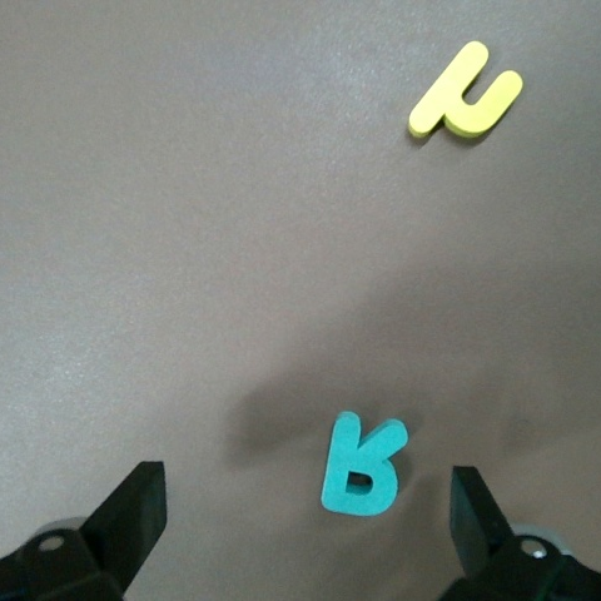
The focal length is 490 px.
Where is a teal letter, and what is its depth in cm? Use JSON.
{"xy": [362, 465], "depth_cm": 16.2}
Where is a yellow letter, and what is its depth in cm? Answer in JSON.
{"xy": [446, 97], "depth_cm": 15.5}
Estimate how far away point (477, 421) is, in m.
0.170
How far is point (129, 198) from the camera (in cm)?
16.4
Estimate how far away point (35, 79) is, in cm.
16.1
